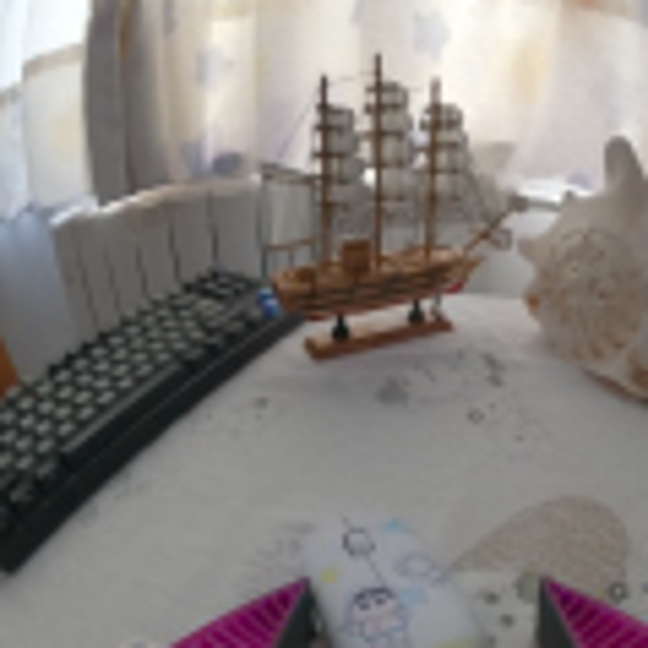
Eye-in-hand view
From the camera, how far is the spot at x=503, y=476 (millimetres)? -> About 248 millimetres
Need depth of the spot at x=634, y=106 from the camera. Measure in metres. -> About 0.466 metres
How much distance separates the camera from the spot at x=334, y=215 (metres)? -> About 0.351 metres
